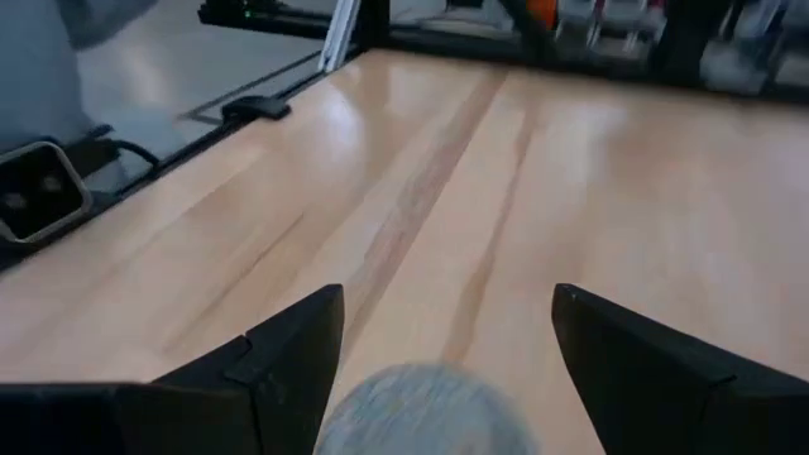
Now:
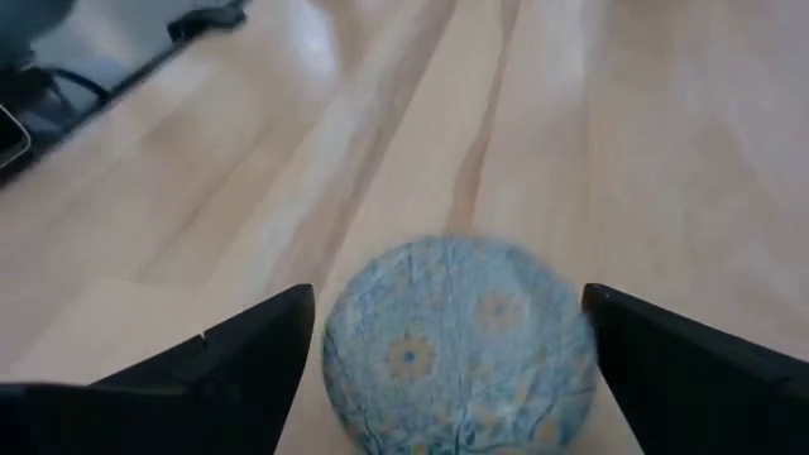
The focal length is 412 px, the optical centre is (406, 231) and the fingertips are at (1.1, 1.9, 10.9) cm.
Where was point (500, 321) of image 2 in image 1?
out of view
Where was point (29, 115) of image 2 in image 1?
[93, 177]
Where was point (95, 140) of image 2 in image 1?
[143, 208]
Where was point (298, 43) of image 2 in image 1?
[334, 141]
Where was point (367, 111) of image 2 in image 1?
[389, 216]
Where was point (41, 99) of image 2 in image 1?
[105, 165]
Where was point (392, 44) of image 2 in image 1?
[417, 155]
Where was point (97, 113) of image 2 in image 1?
[149, 181]
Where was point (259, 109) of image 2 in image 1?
[293, 199]
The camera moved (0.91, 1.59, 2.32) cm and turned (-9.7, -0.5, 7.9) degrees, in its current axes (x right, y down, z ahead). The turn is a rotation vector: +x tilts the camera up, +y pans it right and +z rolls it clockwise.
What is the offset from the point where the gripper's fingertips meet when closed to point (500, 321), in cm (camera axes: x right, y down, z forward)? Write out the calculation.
In image 1: out of view, so can't triangulate
Estimated depth ≈ 8.6 cm
Right of the camera = (x - centre x) * depth / focal length = (500 - 406) * 8.6 / 412 = 2.0 cm
Down from the camera = (y - centre y) * depth / focal length = (321 - 231) * 8.6 / 412 = 1.9 cm
Offset = (right, down, depth) - fingertips = (2.0, 1.9, 8.6) - (1.1, 1.9, 10.9) = (0.9, 0.0, -2.3) cm
Is that point where the fingertips would close? yes
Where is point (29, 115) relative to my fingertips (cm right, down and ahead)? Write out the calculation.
In image 1: (93, 177)
Lens distortion: small
With the camera's turn undone = (93, 177) rotated by (9.7, 0.5, -7.9) degrees = (81, 150)
Disparity in x = 81 - 29 = 52 px
Pixels from centre = 81 - 406 = -325 px
Depth = (focal length * move right - pixels from centre * move ahead) / disparity = (412 * 0.91 - (-325) * 2.32) / 52 = (374.92 - (-754)) / 52 = 1128.92 / 52 = 21.7 cm
Right of the camera ≈ -20.1 cm
Down from the camera ≈ -6.2 cm
Offset = (right, down, depth) - fingertips = (-20.1, -6.2, 21.7) - (1.1, 1.9, 10.9) = (-21.2, -8.1, 10.8) cm
Is that point where the fingertips would close? no
